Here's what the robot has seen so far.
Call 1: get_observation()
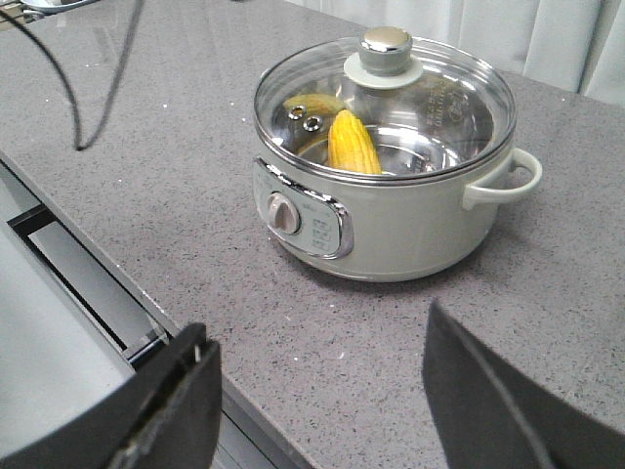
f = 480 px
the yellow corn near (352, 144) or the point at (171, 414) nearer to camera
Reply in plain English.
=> The yellow corn near (352, 144) and the point at (171, 414) differ in depth, and the closer of them is the point at (171, 414).
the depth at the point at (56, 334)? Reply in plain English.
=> Along the camera's viewing axis, the point at (56, 334) is 135.9 cm out.
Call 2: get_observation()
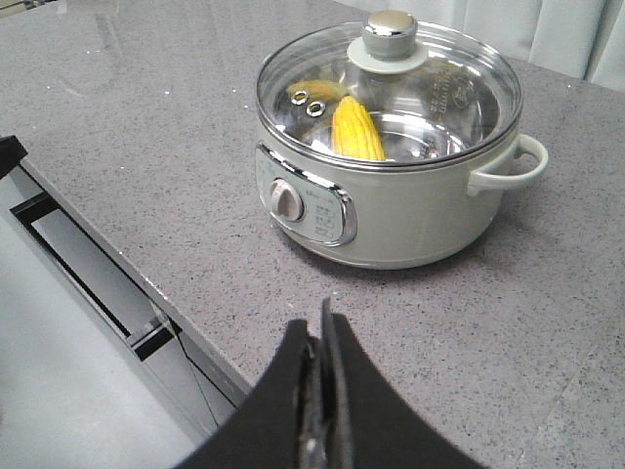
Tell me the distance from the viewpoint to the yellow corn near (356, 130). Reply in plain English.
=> The distance between the lens and the yellow corn near (356, 130) is 46.7 cm.
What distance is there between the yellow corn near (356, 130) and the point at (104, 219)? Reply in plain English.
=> The Euclidean distance from the yellow corn near (356, 130) to the point at (104, 219) measures 29.1 cm.
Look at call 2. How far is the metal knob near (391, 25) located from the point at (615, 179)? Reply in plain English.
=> A string stretched from the metal knob near (391, 25) to the point at (615, 179) would measure 33.1 cm.
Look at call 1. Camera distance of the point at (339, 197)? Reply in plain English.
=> The point at (339, 197) has a depth from the camera of 37.8 cm.
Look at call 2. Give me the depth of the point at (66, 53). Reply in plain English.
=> The point at (66, 53) sits 82.7 cm from the camera.
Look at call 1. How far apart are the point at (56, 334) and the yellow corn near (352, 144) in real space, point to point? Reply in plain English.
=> The point at (56, 334) and the yellow corn near (352, 144) are 122.7 cm apart.
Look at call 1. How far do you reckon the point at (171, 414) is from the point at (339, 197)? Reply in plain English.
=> The direct distance between the point at (171, 414) and the point at (339, 197) works out to 30.2 cm.
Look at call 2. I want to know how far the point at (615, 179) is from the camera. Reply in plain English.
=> The z-distance from the camera to the point at (615, 179) is 54.0 cm.
